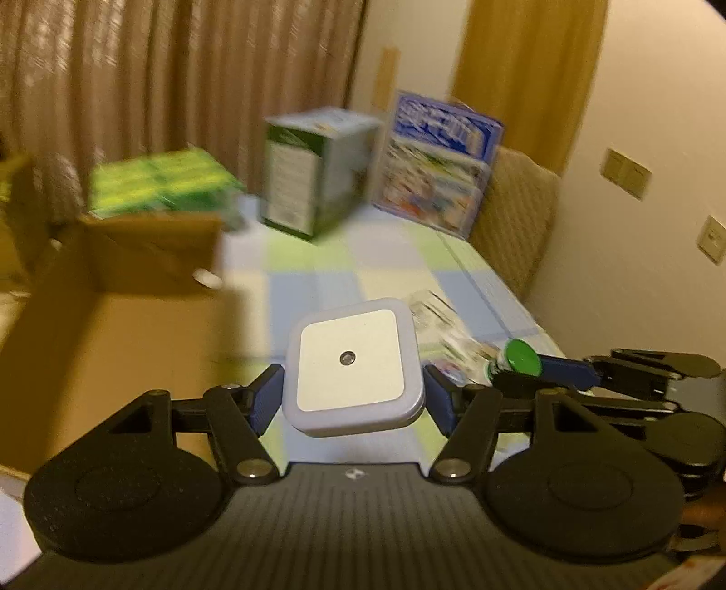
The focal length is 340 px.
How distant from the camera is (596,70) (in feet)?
2.254

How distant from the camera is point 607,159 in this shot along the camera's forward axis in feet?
2.444

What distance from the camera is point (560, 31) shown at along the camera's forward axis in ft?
1.962

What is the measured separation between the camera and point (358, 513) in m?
0.049

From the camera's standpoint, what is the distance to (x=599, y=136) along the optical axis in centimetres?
75.4

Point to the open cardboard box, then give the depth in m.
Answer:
(114,318), 0.378 m

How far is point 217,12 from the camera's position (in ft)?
3.194

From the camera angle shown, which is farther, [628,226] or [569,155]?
[569,155]

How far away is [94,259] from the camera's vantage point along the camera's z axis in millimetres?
366

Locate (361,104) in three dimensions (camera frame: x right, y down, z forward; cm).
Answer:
(2.5, -72.9, 120.4)

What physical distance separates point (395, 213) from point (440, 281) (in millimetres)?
249

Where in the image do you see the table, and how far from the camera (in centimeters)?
(318, 282), 52.9 centimeters

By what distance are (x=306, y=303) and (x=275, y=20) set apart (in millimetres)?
1304

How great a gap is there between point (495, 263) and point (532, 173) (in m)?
0.290

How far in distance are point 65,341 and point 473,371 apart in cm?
50.4

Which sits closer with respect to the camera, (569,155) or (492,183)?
(492,183)

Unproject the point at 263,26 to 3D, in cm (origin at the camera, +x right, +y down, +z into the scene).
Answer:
(-37.7, -108.9, 105.7)

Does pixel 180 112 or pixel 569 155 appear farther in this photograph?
pixel 180 112

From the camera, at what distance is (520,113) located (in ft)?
2.461
